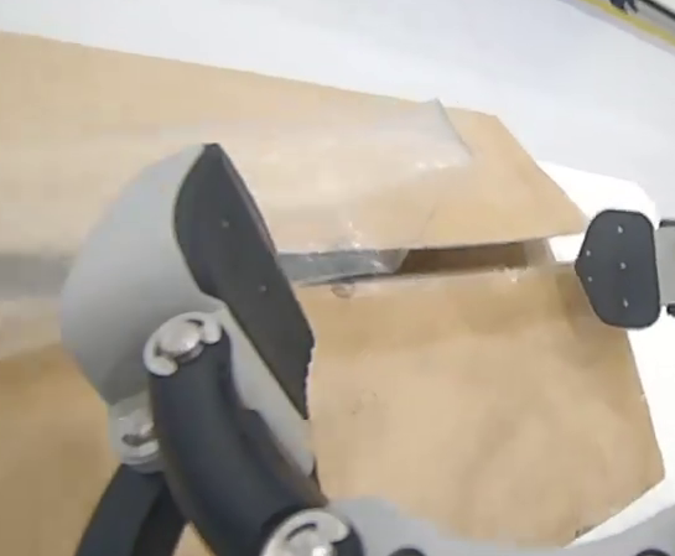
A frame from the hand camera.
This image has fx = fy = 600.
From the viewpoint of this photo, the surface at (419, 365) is 24.8 centimeters away.
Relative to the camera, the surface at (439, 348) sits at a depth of 25.5 centimeters.
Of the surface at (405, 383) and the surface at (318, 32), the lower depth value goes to the surface at (405, 383).
